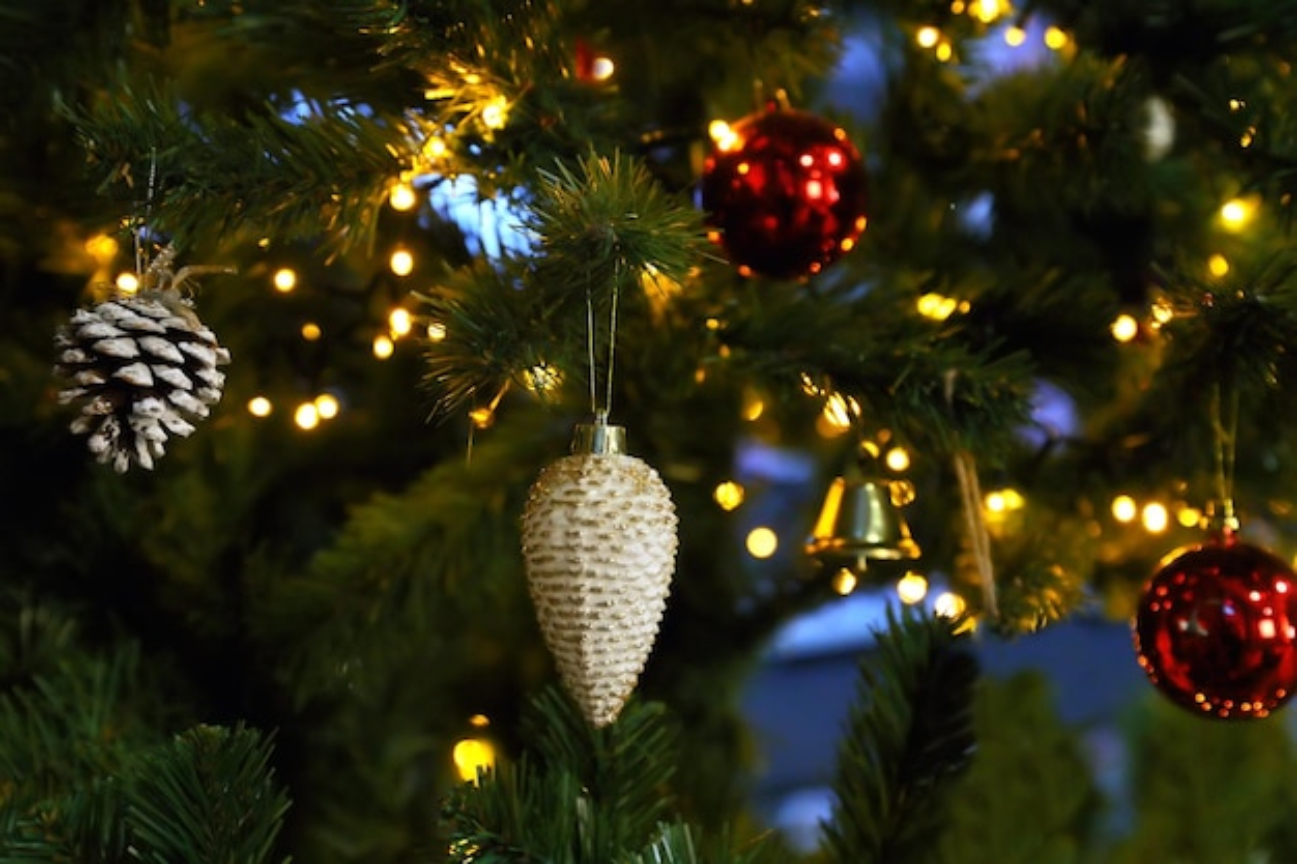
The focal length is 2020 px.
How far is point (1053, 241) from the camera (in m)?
1.061
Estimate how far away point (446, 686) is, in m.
1.077
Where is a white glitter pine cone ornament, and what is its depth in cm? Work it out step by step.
Position in the image: (597, 566)
Edges: (597, 417), (601, 724)
Apparent span = sqrt((601 - 597)^2 + (724 - 417)^2) = 307 px
Real span ≈ 10.7 cm
Distance = focal length * real span / apparent span = 2020 * 10.7 / 307 = 70.4 cm
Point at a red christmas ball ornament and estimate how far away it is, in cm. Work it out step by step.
Position in the image: (784, 193)
Edges: (769, 110), (798, 276)
Apparent span = sqrt((798 - 769)^2 + (276 - 110)^2) = 169 px
Real span ≈ 6.9 cm
Distance = focal length * real span / apparent span = 2020 * 6.9 / 169 = 82.5 cm
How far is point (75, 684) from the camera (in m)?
0.836
